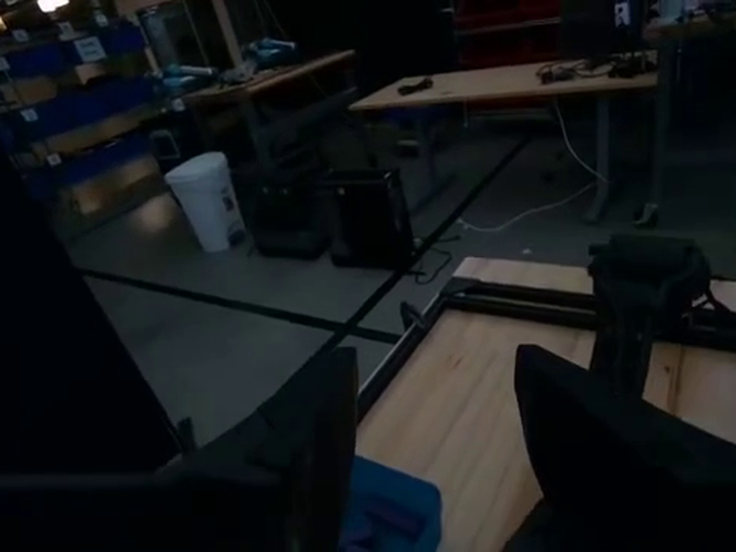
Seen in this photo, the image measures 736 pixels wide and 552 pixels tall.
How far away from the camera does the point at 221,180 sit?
334.9 centimetres

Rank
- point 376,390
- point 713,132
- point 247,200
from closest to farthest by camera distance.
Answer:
point 376,390 < point 713,132 < point 247,200

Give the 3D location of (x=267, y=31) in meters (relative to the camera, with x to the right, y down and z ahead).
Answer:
(-0.961, -2.348, 4.811)

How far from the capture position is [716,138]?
2645 millimetres

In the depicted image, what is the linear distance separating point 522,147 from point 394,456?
3650 mm

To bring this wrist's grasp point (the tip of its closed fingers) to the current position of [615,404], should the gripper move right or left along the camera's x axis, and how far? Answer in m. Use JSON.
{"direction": "right", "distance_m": 0.023}

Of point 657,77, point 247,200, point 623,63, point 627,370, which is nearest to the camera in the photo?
point 627,370

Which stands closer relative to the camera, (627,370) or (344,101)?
(627,370)

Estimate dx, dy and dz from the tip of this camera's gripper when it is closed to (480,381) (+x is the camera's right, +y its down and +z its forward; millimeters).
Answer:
(156, 140, 637)

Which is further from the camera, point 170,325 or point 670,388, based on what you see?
point 170,325

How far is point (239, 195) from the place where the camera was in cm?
346.5

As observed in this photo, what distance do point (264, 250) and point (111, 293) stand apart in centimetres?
109.4

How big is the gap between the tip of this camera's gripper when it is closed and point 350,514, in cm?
56.3

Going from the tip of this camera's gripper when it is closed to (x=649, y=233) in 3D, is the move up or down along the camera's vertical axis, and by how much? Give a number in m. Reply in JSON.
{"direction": "up", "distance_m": 0.233}

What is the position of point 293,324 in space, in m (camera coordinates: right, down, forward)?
(-0.383, 0.251, 2.597)

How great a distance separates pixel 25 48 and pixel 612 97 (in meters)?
4.788

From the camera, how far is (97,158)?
4817 millimetres

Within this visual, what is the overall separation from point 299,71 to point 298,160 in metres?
0.647

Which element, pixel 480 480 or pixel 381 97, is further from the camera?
pixel 381 97

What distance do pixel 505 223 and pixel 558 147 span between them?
1205mm

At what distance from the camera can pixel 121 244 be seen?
13.939ft

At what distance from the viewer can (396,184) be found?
2.635m

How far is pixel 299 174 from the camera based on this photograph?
304.6 cm

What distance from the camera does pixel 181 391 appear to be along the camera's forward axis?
2.333 metres

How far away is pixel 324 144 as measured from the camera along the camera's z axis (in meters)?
3.849

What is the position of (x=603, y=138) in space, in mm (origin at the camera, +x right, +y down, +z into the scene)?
(1251, -729, 2576)

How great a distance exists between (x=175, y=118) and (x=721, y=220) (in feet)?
11.514
